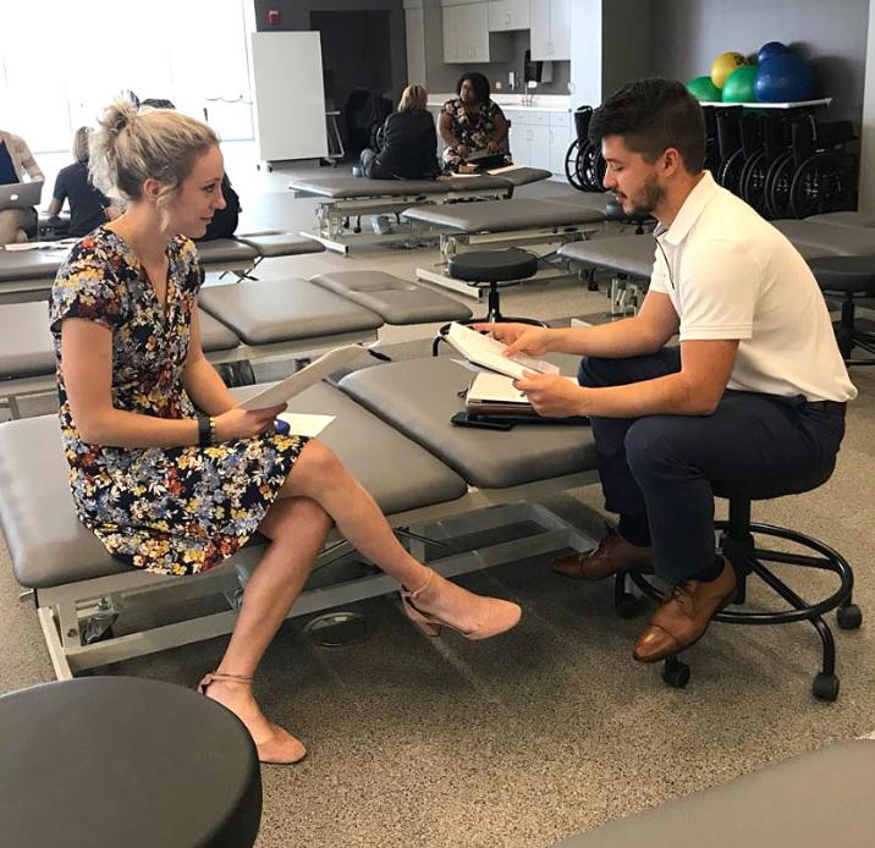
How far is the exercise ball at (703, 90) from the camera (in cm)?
846.9
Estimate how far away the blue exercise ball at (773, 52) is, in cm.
803.1
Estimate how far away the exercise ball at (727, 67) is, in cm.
839.1
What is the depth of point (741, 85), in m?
8.008
